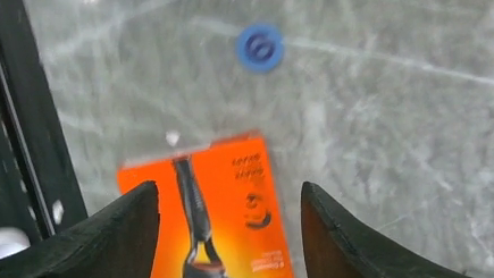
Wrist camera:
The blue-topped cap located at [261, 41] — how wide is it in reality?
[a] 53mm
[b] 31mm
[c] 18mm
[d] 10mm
[b]
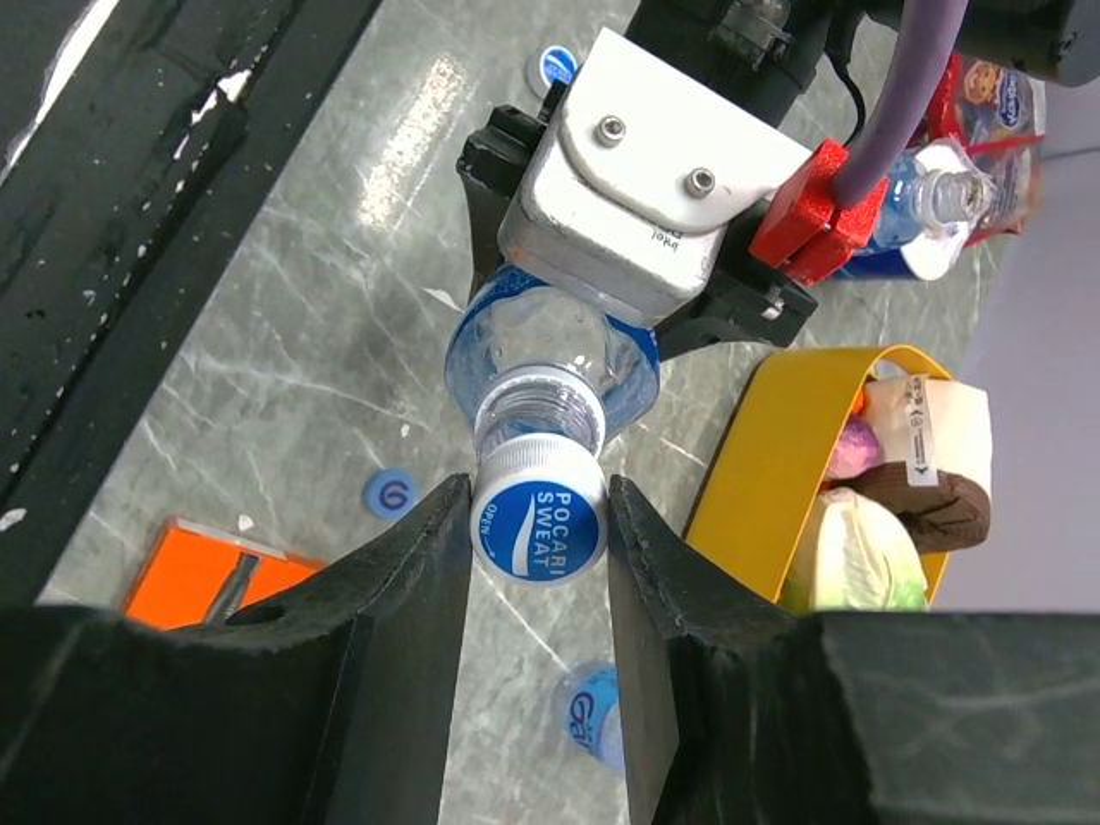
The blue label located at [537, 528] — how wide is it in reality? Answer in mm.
23mm
